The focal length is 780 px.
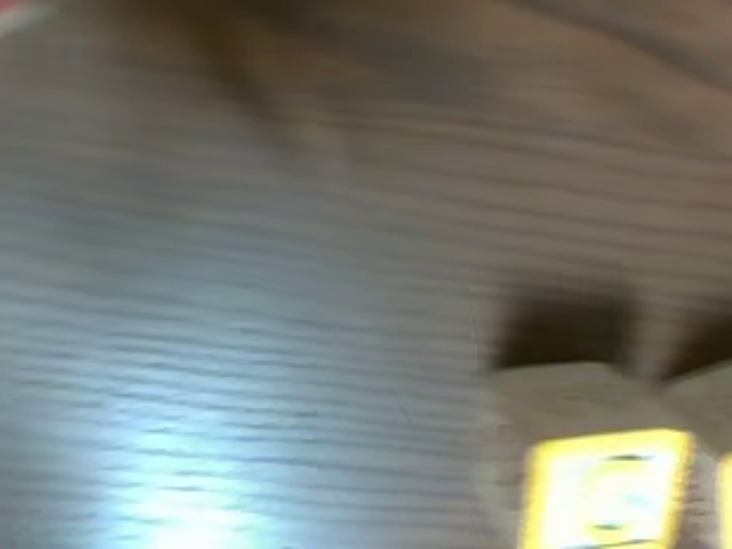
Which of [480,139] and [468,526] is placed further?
[468,526]

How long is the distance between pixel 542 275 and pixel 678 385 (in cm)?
4.5

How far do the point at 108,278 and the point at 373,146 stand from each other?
5.7 centimetres

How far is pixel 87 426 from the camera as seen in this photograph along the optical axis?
155 mm

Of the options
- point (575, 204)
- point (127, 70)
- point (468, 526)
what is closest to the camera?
point (127, 70)

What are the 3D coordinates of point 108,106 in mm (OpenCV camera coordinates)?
(-46, -30, 137)

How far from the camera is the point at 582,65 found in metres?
0.15

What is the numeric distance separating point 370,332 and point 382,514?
0.05 metres

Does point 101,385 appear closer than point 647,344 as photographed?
Yes

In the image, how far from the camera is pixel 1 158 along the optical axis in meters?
0.14

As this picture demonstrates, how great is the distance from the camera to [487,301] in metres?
0.17

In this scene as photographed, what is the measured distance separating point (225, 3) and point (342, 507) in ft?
0.36

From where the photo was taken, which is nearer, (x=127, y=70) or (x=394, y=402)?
(x=127, y=70)

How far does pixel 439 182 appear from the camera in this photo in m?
0.15

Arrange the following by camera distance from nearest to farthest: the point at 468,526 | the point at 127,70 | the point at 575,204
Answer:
the point at 127,70 < the point at 575,204 < the point at 468,526

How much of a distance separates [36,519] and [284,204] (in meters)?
0.09

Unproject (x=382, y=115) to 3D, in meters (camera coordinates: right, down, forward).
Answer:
(0.003, -0.030, 0.148)

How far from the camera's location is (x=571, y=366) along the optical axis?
0.564 ft

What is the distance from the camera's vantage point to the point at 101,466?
0.521 ft

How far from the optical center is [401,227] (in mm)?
156

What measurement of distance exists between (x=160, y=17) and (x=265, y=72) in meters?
0.02

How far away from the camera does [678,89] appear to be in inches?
6.26

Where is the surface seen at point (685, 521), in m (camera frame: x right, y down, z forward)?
(0.081, 0.063, 0.197)
